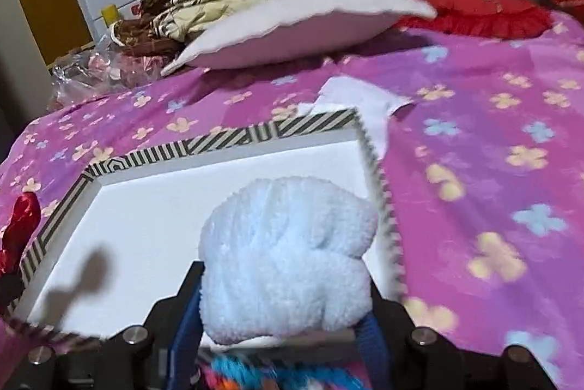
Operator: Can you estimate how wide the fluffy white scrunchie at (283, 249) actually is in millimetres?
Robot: ~50 mm
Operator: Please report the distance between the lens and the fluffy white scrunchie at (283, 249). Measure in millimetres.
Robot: ~99 mm
